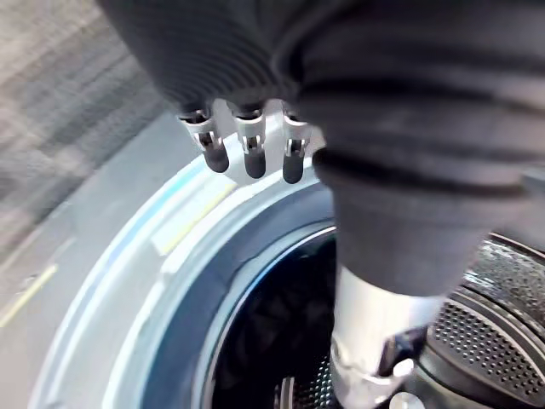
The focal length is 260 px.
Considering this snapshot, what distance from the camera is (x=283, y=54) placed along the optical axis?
4.7 cm

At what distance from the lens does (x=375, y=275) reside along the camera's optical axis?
6.8cm

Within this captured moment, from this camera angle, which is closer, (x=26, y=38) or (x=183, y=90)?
(x=183, y=90)

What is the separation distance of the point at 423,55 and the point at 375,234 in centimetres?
3.6

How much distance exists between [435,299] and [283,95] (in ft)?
0.216

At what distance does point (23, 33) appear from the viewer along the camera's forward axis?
273mm

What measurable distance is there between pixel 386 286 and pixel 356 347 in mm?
31

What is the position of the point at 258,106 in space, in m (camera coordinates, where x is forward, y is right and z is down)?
(0.112, -0.009, -0.046)

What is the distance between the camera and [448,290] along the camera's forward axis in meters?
0.069

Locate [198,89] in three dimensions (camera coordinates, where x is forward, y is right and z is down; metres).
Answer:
(0.067, -0.021, -0.032)

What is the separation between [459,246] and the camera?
2.25 inches

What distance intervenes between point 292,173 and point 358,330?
0.100 m

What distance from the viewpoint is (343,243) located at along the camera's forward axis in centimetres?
6.9

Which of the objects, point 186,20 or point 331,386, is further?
point 331,386

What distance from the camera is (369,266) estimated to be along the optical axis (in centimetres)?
6.7

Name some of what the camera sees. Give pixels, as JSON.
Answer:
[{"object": "drum", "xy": [501, 340]}]

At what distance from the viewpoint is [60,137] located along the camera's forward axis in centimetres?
33.1

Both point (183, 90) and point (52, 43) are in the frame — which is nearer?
point (183, 90)
